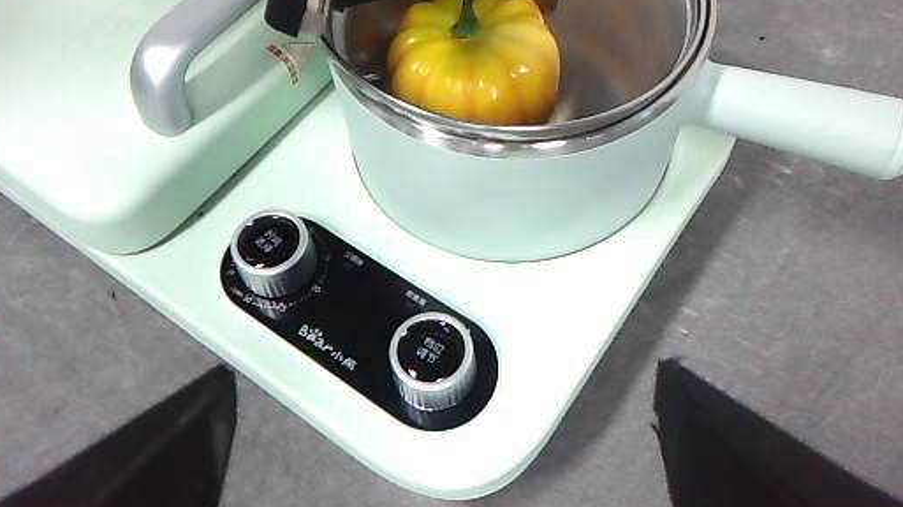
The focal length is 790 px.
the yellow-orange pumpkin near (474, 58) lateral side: right
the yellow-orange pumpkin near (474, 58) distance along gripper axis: 24.3 centimetres
